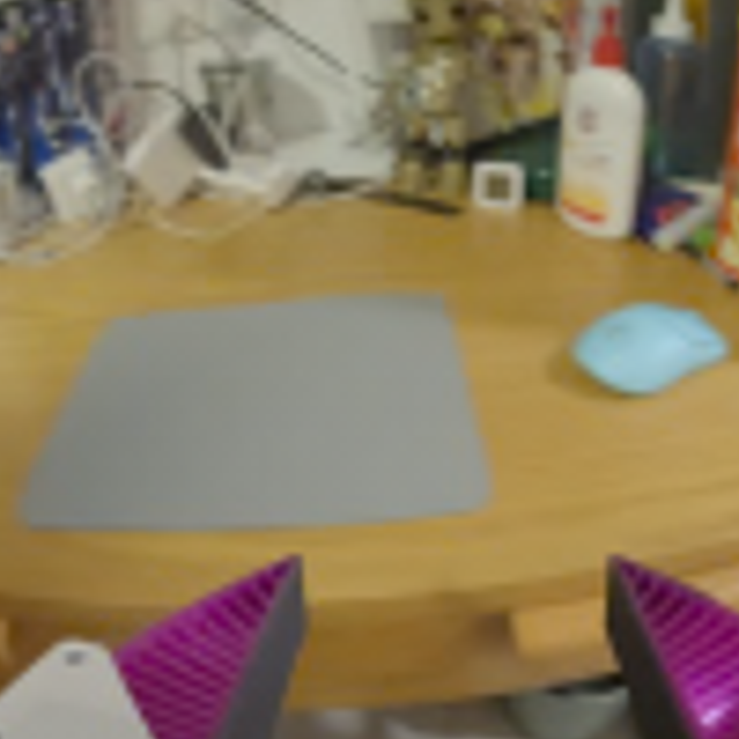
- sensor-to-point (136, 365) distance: 0.433 m.
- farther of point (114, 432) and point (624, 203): Point (624, 203).
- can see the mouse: Y.
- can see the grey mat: Y.
